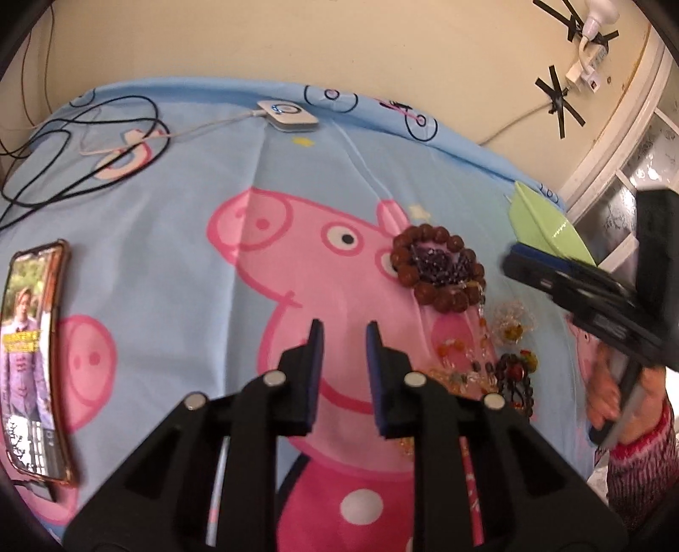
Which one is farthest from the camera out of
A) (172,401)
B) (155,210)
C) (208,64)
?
(208,64)

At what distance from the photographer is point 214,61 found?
0.265 metres

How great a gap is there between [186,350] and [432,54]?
486 millimetres

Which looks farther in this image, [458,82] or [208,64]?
[458,82]

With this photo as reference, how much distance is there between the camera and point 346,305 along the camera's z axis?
0.551 ft

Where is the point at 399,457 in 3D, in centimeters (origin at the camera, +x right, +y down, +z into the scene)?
(3.2, 10.6, 11.7)

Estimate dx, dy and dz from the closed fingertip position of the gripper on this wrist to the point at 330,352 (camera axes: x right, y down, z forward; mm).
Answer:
(-7, 13, 15)

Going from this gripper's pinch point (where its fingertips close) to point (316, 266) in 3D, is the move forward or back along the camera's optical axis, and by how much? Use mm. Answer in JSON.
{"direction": "forward", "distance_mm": 48}

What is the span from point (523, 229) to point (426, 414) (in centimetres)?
35.1

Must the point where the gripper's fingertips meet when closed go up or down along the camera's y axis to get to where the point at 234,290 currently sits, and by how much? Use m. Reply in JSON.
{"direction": "up", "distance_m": 0.022}

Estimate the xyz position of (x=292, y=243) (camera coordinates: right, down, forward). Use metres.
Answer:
(-0.036, -0.019, 0.184)

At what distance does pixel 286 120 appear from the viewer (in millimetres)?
286

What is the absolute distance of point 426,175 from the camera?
0.325 m

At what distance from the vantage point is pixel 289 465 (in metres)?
0.101

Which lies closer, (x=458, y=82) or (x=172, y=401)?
(x=172, y=401)

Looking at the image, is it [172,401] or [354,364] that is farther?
[354,364]

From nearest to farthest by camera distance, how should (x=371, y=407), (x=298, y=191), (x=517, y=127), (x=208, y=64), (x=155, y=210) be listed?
(x=371, y=407) < (x=155, y=210) < (x=298, y=191) < (x=208, y=64) < (x=517, y=127)

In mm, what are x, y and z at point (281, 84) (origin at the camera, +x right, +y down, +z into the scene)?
(-89, -268, 303)

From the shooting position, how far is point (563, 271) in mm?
123

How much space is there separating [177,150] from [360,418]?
28.3cm

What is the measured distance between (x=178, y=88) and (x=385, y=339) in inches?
16.79

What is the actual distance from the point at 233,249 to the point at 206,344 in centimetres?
6.8

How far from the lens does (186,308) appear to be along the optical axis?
0.130 m

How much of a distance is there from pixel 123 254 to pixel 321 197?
16.9 cm

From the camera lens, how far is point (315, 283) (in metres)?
0.171

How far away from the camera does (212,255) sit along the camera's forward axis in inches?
6.16

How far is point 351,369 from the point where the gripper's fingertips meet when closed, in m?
0.026
